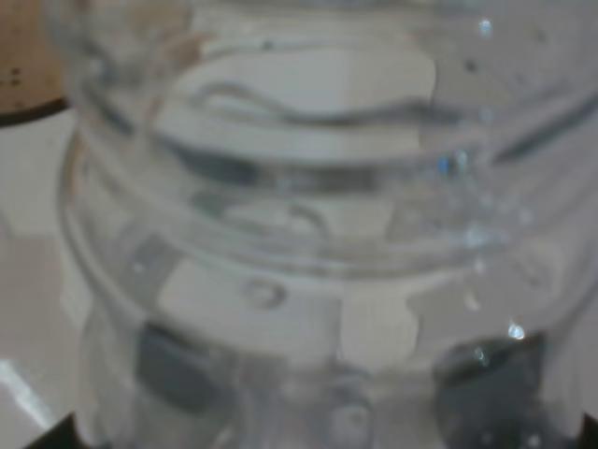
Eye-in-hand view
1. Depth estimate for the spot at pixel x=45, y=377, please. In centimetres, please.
19.7 centimetres
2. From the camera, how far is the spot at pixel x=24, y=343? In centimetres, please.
18.7 centimetres
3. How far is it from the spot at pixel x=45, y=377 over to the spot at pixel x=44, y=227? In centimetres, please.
5.3 centimetres
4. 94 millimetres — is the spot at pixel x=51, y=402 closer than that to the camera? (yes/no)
No
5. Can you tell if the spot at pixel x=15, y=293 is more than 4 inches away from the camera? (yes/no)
Yes
